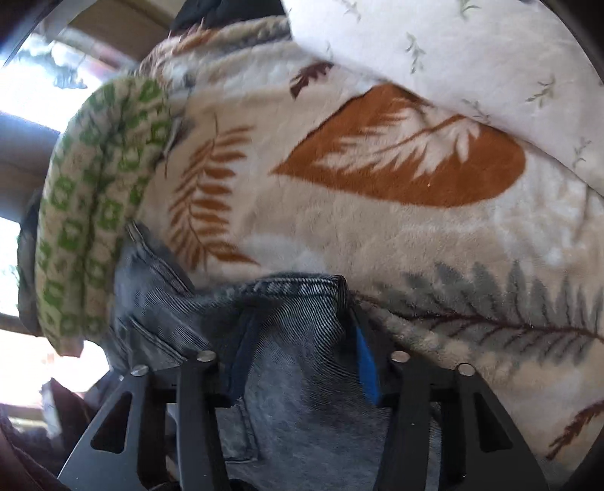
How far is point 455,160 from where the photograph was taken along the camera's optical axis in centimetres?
10.7

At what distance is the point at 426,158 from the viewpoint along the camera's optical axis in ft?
0.383

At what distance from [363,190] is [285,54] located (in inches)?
7.35

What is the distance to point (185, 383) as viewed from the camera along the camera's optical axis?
0.061 meters

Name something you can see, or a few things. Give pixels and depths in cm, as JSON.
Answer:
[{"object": "pants", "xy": [295, 302], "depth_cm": 10.9}]

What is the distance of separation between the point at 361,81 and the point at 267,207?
128 millimetres

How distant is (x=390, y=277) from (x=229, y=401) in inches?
3.82

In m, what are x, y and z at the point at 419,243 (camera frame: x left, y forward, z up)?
(-0.064, 0.113, 0.005)

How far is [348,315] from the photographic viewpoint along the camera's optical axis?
100 mm

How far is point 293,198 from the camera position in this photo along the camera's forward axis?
0.506 ft

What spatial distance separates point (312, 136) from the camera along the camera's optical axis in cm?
15.6

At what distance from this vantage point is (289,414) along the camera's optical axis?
11.3cm

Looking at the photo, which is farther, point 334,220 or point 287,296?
point 334,220

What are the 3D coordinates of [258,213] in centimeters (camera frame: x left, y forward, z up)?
(3.0, 16.5, 2.8)

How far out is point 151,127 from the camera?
245 mm

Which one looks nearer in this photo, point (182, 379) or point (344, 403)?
point (182, 379)

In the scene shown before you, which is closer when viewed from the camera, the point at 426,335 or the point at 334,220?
the point at 426,335

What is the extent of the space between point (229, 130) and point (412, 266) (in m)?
0.208
